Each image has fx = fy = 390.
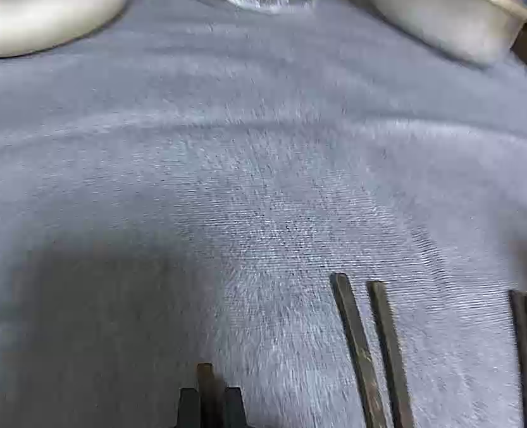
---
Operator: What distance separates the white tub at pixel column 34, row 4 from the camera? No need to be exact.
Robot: 197 mm
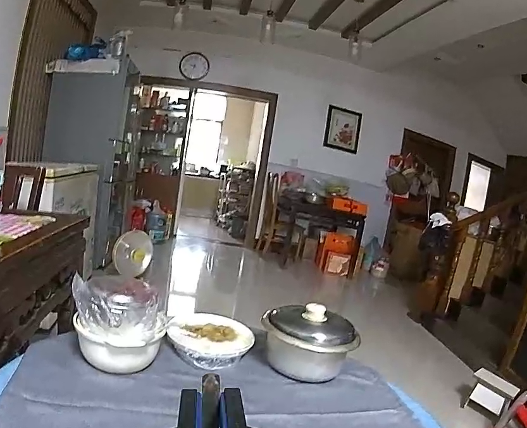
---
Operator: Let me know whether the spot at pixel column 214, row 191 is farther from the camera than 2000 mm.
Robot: yes
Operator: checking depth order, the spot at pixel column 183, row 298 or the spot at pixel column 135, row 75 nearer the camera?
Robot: the spot at pixel column 183, row 298
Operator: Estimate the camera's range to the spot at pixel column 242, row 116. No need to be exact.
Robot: 5014 mm
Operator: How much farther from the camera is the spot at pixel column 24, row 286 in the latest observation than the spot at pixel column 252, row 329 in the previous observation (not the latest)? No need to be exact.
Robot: 535 mm
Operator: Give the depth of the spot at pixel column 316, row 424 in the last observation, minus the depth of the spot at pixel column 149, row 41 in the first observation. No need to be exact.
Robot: 346 mm
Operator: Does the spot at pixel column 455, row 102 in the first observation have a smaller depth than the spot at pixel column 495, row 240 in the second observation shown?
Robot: yes
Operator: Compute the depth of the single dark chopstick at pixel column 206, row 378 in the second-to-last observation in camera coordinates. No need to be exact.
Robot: 123 mm
